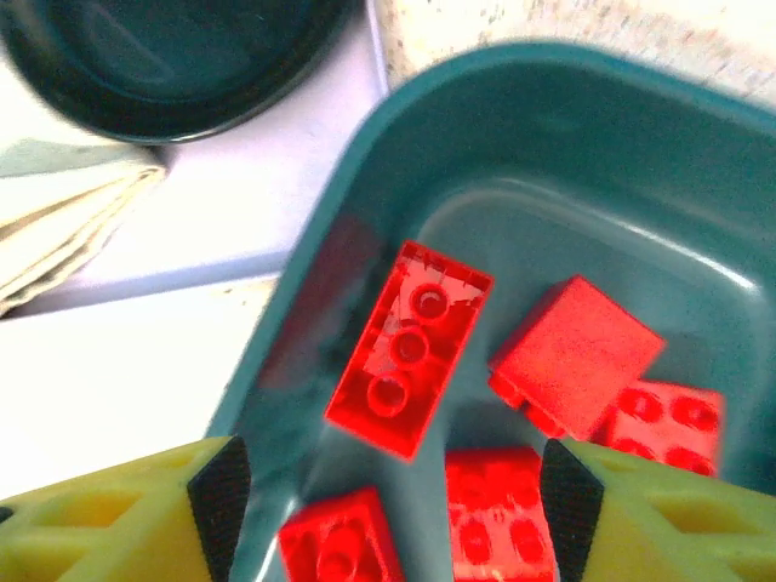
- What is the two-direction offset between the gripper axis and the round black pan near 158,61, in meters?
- 0.10m left, 0.07m up
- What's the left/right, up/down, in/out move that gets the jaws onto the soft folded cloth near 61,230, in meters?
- 0.12m left, 0.01m up, 0.09m forward
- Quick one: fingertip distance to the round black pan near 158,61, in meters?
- 0.18m
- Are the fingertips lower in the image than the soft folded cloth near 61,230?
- yes
